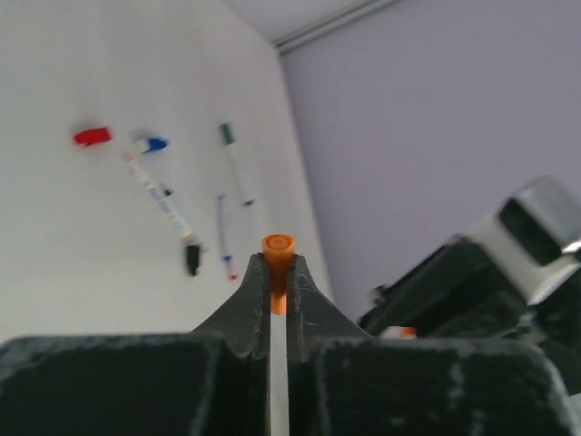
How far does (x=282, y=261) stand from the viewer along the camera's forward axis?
132 millimetres

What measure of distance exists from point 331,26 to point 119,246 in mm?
699

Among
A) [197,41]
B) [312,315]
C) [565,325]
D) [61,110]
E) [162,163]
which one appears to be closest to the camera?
[312,315]

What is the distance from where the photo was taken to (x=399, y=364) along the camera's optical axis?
1.30 inches

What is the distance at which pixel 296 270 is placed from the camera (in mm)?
125

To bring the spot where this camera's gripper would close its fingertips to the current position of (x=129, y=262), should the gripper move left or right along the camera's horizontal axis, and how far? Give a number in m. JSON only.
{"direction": "left", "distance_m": 0.144}

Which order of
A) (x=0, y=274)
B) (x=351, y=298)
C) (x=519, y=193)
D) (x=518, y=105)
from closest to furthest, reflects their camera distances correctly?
(x=519, y=193), (x=0, y=274), (x=518, y=105), (x=351, y=298)

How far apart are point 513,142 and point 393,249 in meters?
0.295

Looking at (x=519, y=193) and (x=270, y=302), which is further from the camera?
(x=519, y=193)

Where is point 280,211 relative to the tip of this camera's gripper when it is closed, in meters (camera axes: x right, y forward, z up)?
(-0.013, 0.521, 0.030)

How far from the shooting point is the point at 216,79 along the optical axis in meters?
0.580

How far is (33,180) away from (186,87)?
26.1 cm

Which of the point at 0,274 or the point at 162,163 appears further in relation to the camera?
the point at 162,163

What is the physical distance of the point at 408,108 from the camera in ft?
2.592

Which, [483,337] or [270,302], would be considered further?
[483,337]

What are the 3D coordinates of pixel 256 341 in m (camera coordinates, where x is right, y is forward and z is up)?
(-0.007, 0.075, -0.024)

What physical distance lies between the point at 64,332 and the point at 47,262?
5.4cm

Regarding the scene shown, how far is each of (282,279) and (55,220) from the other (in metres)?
0.257

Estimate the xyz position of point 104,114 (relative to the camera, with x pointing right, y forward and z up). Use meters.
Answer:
(-0.178, 0.368, 0.098)

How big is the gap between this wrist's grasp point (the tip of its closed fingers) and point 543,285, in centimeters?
17.5

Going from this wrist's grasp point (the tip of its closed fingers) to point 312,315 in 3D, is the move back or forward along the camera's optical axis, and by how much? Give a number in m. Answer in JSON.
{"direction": "back", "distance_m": 0.061}

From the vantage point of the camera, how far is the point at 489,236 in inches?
9.82

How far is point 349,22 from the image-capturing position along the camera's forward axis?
833 mm

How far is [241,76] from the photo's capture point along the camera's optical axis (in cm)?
65.9

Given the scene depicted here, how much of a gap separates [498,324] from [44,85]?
1.241 feet

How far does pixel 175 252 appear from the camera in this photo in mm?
413

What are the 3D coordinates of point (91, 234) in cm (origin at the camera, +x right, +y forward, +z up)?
(-16.8, 32.4, -1.4)
